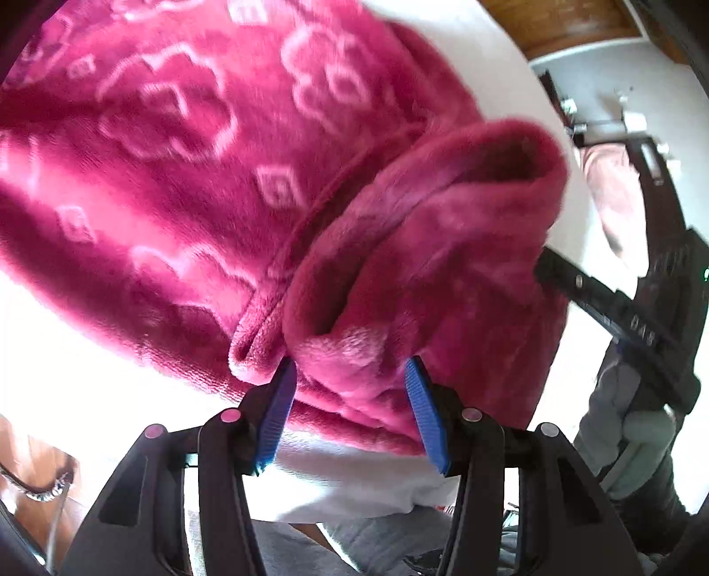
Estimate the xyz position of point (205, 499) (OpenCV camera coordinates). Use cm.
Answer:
(-3.4, 4.9, 4.4)

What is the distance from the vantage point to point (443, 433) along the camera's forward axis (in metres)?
0.075

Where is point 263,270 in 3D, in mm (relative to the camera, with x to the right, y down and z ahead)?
(-46, -12, 138)

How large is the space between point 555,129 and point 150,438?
2.155 ft

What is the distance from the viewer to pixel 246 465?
0.063 meters

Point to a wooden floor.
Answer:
(553, 26)

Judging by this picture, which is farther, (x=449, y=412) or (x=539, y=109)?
(x=539, y=109)

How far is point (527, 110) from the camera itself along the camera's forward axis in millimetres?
293

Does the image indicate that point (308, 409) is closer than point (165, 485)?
No

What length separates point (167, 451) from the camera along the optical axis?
0.199ft

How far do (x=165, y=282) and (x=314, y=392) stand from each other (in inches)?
4.16

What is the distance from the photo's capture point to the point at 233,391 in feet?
0.437

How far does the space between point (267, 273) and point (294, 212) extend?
38mm

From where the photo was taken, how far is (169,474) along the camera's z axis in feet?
0.182

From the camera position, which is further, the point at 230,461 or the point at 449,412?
the point at 449,412

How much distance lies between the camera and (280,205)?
0.145 m

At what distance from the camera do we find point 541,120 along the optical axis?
12.45 inches

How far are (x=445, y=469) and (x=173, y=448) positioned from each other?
0.085m
